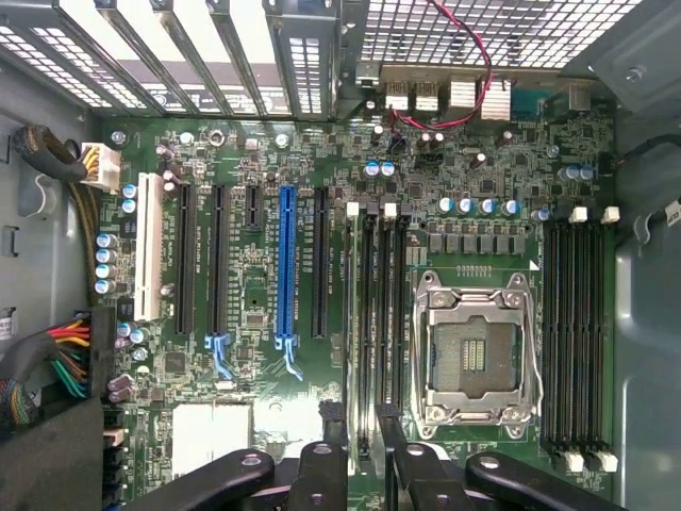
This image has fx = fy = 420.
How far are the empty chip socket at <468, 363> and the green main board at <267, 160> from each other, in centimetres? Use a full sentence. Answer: The actual distance between the empty chip socket at <468, 363> and the green main board at <267, 160> is close to 17.6 cm.
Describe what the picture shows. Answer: A black gripper reaches over a green motherboard inside an open metal computer case, with a processor socket, memory slots, expansion slots and bundled cables in view.
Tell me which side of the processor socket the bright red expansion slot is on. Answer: The slot is blue, not red; it's left of the socket.
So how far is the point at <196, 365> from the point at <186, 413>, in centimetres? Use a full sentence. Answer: distance from the point at <196, 365> to the point at <186, 413> is roughly 2.8 cm
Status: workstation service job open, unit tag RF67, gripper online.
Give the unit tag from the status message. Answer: RF67
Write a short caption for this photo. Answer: Gripper over a computer motherboard
